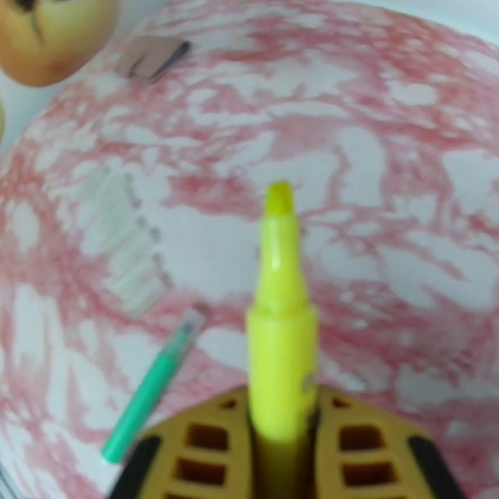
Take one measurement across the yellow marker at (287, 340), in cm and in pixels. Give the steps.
Physical span ≈ 1.5 cm
Edge pixels: (249, 340), (317, 340)
Span in the image = 317 - 249 = 68 px
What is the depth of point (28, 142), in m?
0.360
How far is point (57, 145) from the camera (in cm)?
33.5
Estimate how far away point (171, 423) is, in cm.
6.6
